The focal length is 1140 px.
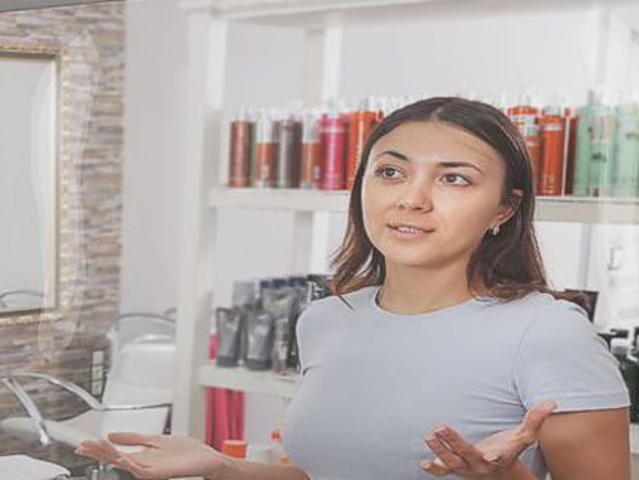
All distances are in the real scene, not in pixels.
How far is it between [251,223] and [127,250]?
21 cm

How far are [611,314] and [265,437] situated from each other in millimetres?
569

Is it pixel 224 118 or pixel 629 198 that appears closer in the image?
pixel 629 198

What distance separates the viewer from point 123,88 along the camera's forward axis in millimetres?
1845

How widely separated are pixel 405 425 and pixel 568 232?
0.32m

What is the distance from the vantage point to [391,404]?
4.87ft

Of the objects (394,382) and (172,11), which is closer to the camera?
(394,382)

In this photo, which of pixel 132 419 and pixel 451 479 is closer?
pixel 451 479

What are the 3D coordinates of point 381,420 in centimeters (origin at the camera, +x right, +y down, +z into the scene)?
(8, 24, 150)

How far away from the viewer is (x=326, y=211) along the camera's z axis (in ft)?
5.26

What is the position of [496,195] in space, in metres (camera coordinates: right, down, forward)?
(0.22, -0.06, 1.43)

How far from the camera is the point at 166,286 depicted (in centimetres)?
177

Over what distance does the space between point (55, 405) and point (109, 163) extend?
0.42 m

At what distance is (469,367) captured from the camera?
4.70 ft

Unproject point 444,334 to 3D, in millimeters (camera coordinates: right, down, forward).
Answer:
(159, 120, 1463)

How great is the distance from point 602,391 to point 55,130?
997 millimetres

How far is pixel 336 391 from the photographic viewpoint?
5.10ft

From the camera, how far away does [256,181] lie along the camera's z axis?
173cm

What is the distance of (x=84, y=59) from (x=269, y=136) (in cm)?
37

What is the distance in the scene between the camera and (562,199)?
1.41m

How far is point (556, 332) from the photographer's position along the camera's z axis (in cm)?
139
